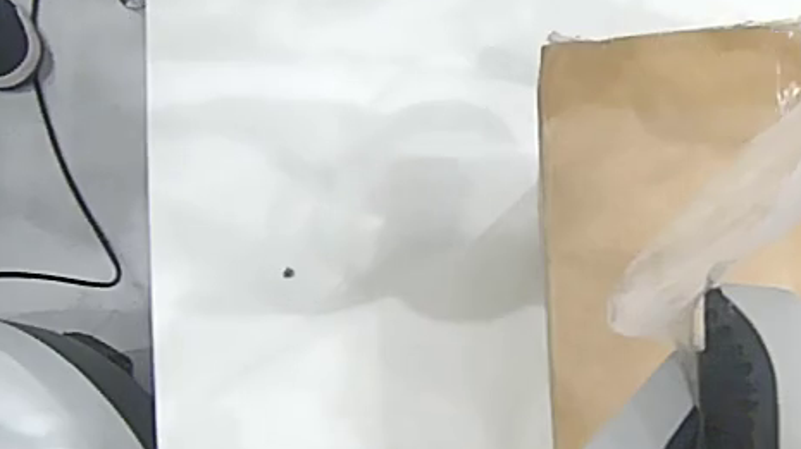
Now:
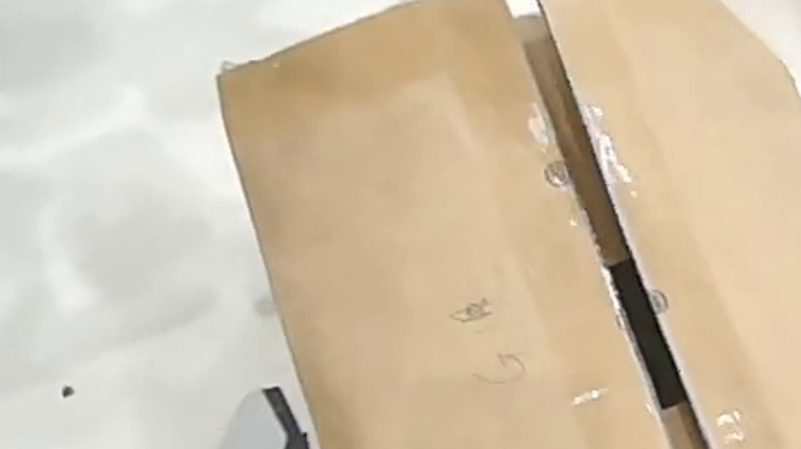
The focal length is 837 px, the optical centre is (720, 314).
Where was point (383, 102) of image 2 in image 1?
[701, 110]
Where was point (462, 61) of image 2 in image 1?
[795, 101]
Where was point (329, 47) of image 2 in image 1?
[666, 47]
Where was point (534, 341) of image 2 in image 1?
hidden
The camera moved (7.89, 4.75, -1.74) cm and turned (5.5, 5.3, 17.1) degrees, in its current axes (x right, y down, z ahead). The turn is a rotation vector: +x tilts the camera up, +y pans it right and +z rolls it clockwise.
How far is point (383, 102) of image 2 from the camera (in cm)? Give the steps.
Same point in image 1: (701, 110)
Lens distortion: small
Without the rotation = (701, 110) rotated by (-5.5, -5.3, -17.1) degrees = (578, 217)
Disparity in x = 578 - 383 = 195 px
Pixels from centre = 578 - 720 = -142 px
Depth = (focal length * move right - pixels from centre * move ahead) / disparity = (837 * 7.89 - (-142) * (-1.74)) / 195 = (6603.93 - 247.08) / 195 = 6356.85 / 195 = 32.6 cm
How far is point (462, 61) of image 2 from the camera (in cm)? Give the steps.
Same point in image 1: (795, 101)
Lens distortion: small
Without the rotation = (795, 101) rotated by (-5.5, -5.3, -17.1) degrees = (665, 183)
Disparity in x = 665 - 462 = 203 px
Pixels from centre = 665 - 720 = -55 px
Depth = (focal length * move right - pixels from centre * move ahead) / disparity = (837 * 7.89 - (-55) * (-1.74)) / 203 = (6603.93 - 95.7) / 203 = 6508.23 / 203 = 32.1 cm
